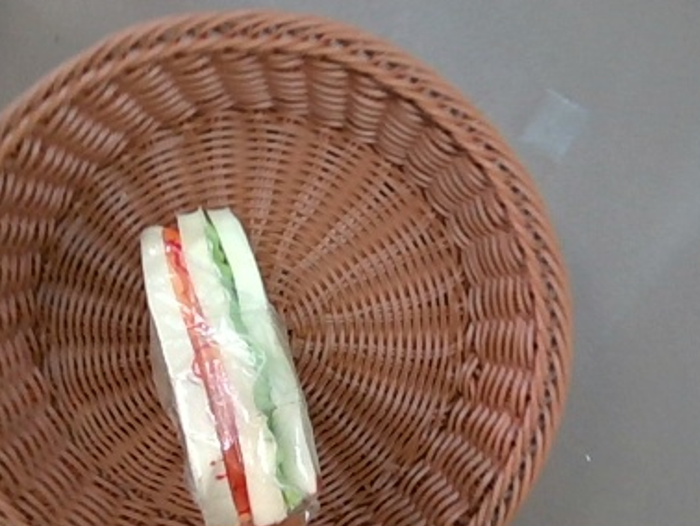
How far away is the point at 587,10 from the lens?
14.62 inches

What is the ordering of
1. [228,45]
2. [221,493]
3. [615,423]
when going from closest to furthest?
[221,493]
[228,45]
[615,423]

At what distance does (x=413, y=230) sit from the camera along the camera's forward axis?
0.362m

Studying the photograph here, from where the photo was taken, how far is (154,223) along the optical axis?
0.351m

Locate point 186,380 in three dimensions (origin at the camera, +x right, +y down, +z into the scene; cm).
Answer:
(-6.7, 4.8, 28.6)

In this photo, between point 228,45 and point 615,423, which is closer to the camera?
point 228,45

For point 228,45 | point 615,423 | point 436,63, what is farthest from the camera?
point 615,423

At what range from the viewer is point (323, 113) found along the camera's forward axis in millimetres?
348

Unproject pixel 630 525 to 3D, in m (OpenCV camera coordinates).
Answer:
(0.153, 0.144, 0.399)

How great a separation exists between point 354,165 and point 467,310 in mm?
92

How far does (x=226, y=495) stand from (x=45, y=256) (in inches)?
6.70

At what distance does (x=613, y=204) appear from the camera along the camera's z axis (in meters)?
0.381

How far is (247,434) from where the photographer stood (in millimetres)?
270

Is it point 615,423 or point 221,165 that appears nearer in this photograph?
point 221,165

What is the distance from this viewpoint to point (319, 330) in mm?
362

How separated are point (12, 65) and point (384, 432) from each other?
10.48 inches

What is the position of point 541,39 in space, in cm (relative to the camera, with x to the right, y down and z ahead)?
(9.4, -11.1, 37.1)

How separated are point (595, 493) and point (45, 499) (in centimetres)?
28.9

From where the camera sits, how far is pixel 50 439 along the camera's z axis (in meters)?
0.353

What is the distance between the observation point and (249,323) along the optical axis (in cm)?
30.2

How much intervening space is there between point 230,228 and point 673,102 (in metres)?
0.232

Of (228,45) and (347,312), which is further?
(347,312)

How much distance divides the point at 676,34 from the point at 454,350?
192mm
